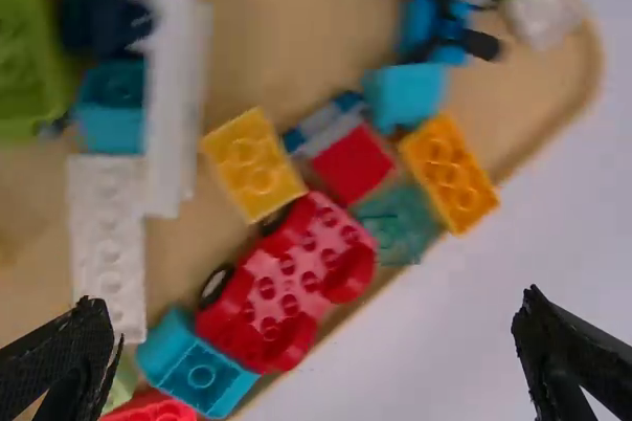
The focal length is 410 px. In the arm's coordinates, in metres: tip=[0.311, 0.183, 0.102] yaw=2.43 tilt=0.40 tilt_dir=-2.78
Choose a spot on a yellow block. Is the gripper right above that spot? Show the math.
Yellow block: at (253, 163)
Where the gripper would land: (264, 220)
Offset right in the image ≈ -0.004 m
Offset up in the image ≈ 0.028 m
Image right, in the arm's axes = (cos(yaw), sin(yaw)) = (cos(2.43), sin(2.43)) = (-0.757, 0.653)
Image up, in the arm's axes = (-sin(yaw), cos(yaw)) = (-0.653, -0.757)
Move = offset right · image right + offset up · image up = -0.004 · (-0.757, 0.653) + 0.028 · (-0.653, -0.757) = (-0.015, -0.024) m
Target = tip + move = (0.311, 0.183) + (-0.015, -0.024) = (0.296, 0.159) m
Distance to move = √((-0.015)² + (-0.024)²) = 0.028 m
Lined up (within 0.02 m)? 0.028 ≥ 0.02, so no
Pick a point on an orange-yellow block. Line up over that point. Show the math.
Orange-yellow block: at (450, 173)
Where the gripper would land: (264, 220)
Offset right in the image ≈ 0.101 m
Offset up in the image ≈ 0.021 m
Image right, in the arm's axes = (cos(yaw), sin(yaw)) = (cos(2.43), sin(2.43)) = (-0.757, 0.653)
Image up, in the arm's axes = (-sin(yaw), cos(yaw)) = (-0.653, -0.757)
Move = offset right · image right + offset up · image up = 0.101 · (-0.757, 0.653) + 0.021 · (-0.653, -0.757) = (-0.090, 0.050) m
Target = tip + move = (0.311, 0.183) + (-0.090, 0.050) = (0.221, 0.233) m
Distance to move = √((-0.090)² + 0.050²) = 0.103 m
Lined up before the move (within 0.02 m)? 0.103 ≥ 0.02, so no
